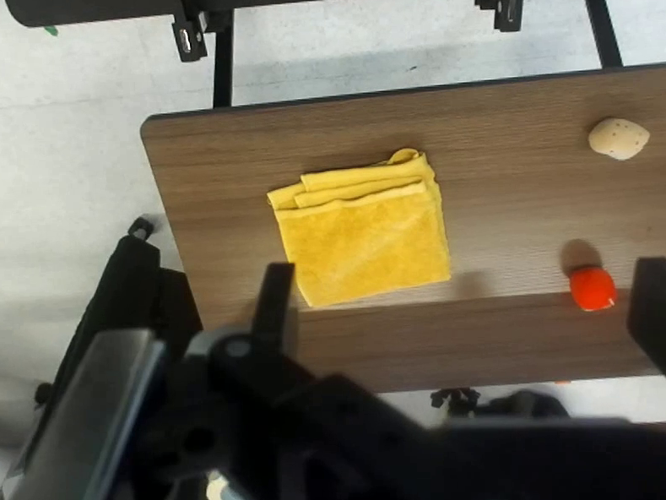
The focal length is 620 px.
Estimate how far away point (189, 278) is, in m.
0.776
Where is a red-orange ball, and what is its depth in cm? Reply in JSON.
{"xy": [592, 288], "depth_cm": 73.7}
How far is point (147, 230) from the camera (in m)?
1.549
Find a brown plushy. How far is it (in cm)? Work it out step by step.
Pixel: (618, 138)
Endpoints: (591, 129), (644, 147)
Span in the image = √((644 - 591)² + (147 - 129)²) = 56 px
Physical span ≈ 5.4 cm
Distance from the camera = focal length · physical span / span in the image = 620 · 5.4 / 56 = 59.8 cm
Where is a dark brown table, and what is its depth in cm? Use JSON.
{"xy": [522, 208], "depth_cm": 70.8}
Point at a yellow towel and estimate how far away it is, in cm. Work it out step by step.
Pixel: (367, 241)
Endpoints: (284, 250), (442, 210)
Span in the image = √((442 - 284)² + (250 - 210)²) = 163 px
Physical span ≈ 18.9 cm
Distance from the camera = focal length · physical span / span in the image = 620 · 18.9 / 163 = 71.9 cm
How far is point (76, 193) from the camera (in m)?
1.514
